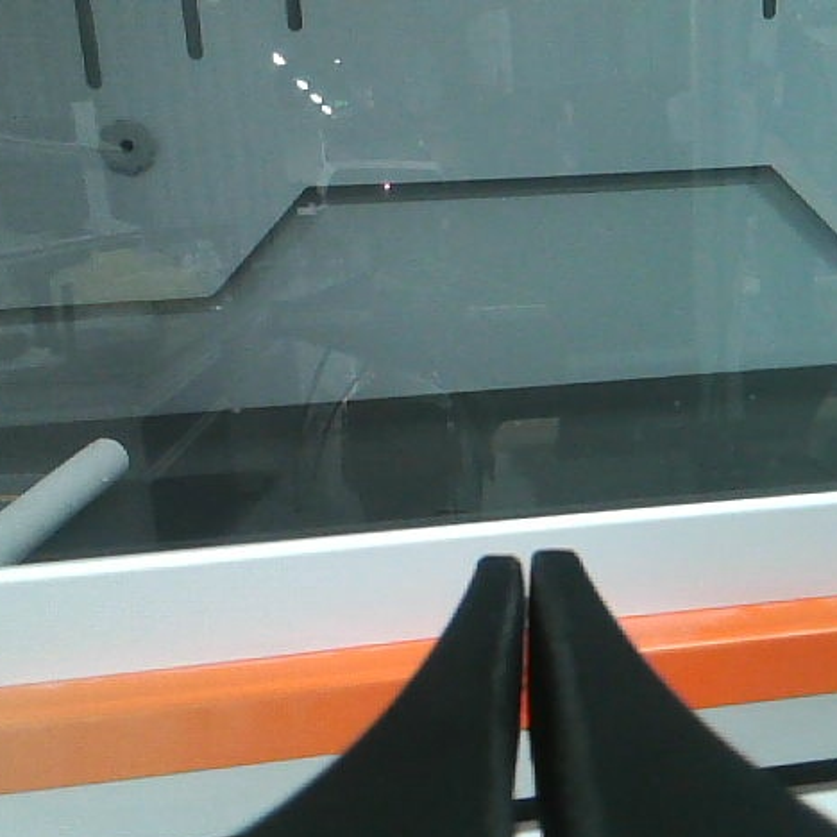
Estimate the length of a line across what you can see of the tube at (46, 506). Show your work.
True span ≈ 3.3 cm
Endpoints: (32, 487), (61, 526)
Span in pixels = sqrt((61 - 32)^2 + (526 - 487)^2) = 49 px
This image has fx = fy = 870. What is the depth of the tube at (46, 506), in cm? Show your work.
Depth = focal length * true span / span in pixels = 870 * 3.3 / 49 = 58.6 cm
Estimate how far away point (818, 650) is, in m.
0.28
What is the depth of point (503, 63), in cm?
91.5
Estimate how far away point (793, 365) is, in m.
1.06
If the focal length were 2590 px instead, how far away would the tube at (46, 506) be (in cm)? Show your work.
Depth = focal length * true span / span in pixels = 2590 * 3.3 / 49 = 174.4 cm
